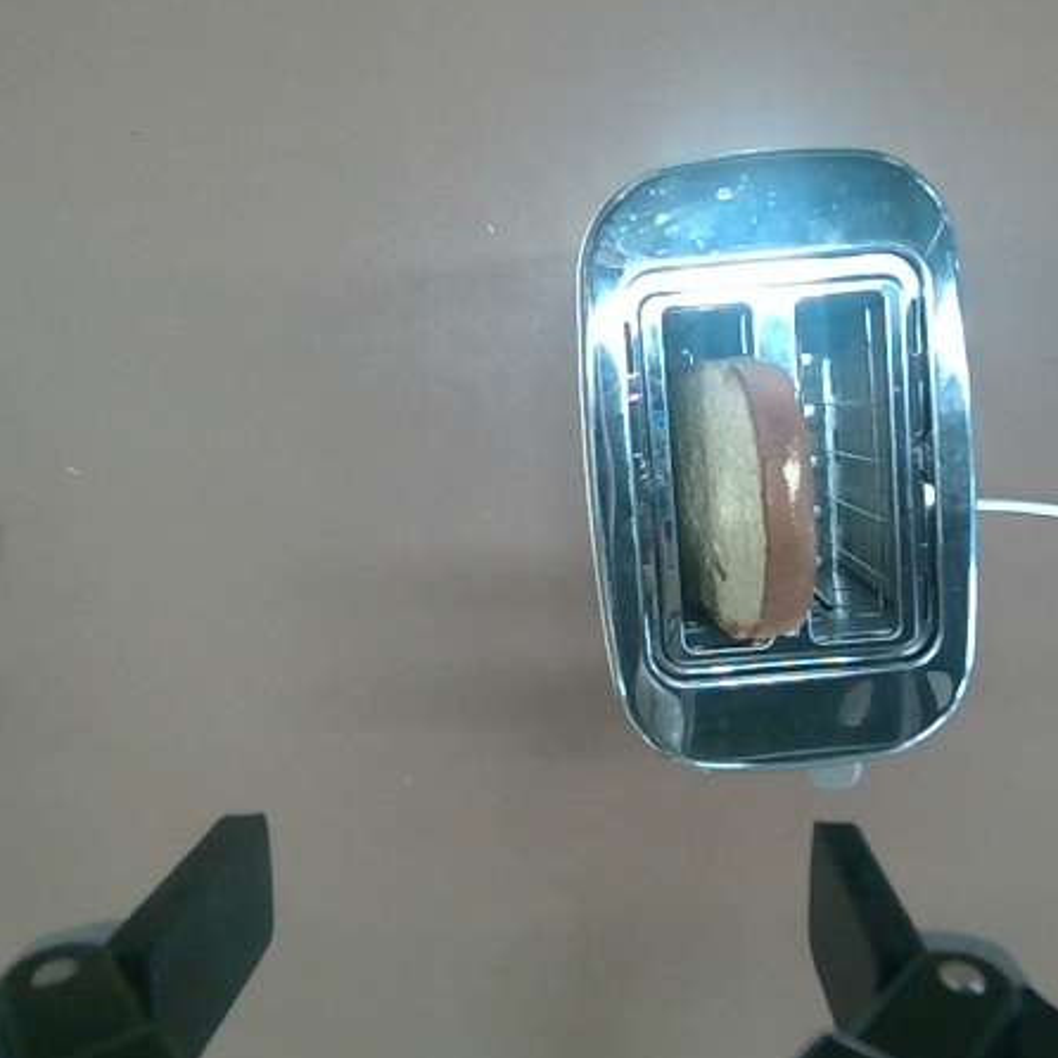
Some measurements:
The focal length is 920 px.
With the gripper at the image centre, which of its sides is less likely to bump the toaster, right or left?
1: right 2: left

2

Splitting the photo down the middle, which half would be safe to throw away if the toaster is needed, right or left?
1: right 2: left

2

